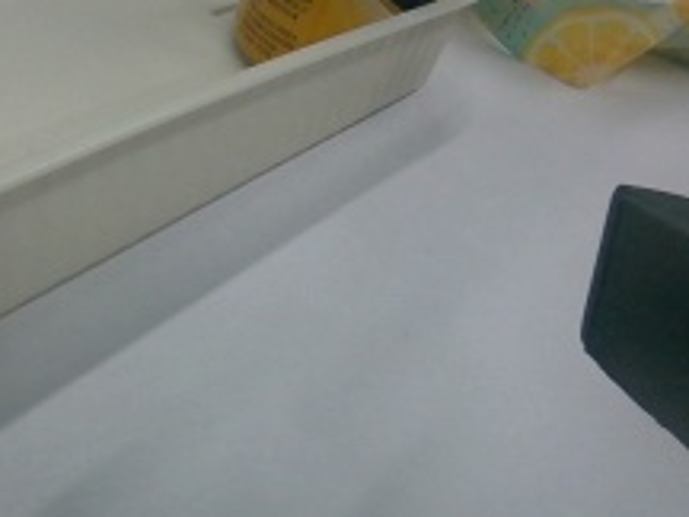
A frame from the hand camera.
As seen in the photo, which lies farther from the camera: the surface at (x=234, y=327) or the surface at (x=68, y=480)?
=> the surface at (x=234, y=327)
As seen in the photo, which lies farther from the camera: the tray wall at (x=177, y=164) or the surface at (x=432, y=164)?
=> the surface at (x=432, y=164)
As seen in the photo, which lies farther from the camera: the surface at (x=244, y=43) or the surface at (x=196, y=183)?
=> the surface at (x=244, y=43)
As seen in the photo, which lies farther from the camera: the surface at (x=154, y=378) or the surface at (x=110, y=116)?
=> the surface at (x=110, y=116)
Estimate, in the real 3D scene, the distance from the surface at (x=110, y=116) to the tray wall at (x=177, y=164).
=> about 53 mm
